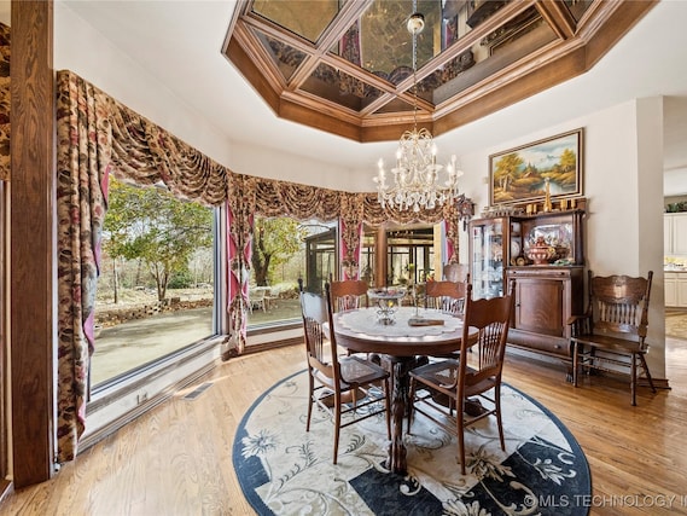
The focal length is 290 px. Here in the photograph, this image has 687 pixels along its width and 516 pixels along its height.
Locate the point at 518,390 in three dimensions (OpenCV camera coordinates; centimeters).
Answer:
(170, 128, 269)

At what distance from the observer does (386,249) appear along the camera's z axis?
5.57 m

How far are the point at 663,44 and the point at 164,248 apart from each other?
15.1 feet

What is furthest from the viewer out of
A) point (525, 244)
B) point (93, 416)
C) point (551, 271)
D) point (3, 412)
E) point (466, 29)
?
point (525, 244)

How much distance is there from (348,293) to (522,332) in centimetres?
213

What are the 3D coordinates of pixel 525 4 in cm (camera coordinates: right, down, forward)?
(135, -186, 205)

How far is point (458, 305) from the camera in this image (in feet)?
9.72

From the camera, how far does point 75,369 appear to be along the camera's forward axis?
191 cm

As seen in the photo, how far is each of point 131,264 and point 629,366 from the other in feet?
15.8

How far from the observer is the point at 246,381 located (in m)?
3.11

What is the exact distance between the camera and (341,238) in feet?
15.7

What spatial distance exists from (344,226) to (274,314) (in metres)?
1.79

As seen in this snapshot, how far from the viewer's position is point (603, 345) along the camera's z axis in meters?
2.57

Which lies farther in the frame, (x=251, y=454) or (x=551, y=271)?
(x=551, y=271)

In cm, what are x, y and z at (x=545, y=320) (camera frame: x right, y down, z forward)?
(226, 70, 309)

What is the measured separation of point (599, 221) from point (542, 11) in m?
2.19

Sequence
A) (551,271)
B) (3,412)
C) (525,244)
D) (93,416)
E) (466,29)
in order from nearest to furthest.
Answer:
(3,412), (93,416), (466,29), (551,271), (525,244)

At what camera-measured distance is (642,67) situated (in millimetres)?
2265

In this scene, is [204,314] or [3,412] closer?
[3,412]

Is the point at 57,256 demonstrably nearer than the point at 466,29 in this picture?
Yes

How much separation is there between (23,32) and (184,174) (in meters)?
1.29

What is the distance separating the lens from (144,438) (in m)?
2.16

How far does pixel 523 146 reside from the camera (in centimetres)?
367
